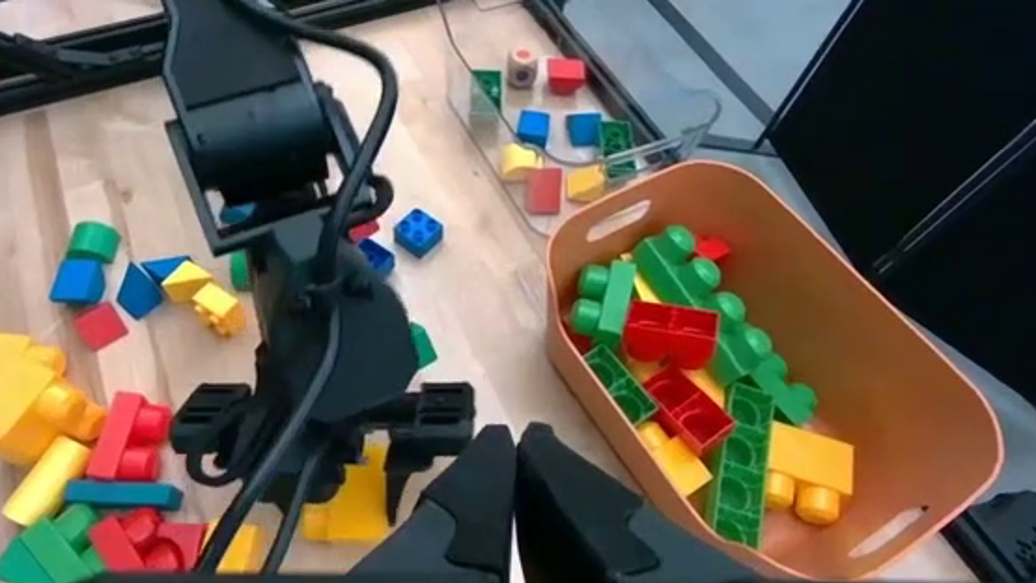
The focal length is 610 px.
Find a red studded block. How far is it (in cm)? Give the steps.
Location: (101, 327)
Opposite edges: (79, 336), (120, 316)
Span in the image = √((120 - 79)² + (336 - 316)²) = 46 px
Actual span ≈ 3.5 cm
Distance from the camera = focal length × actual span / span in the image = 610 × 3.5 / 46 = 46.4 cm
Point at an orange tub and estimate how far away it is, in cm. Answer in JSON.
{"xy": [900, 408], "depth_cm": 41.0}
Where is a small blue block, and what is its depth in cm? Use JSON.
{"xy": [79, 283], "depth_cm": 48.6}
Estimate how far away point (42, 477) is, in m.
0.406
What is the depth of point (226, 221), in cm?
27.9
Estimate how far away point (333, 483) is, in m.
0.300
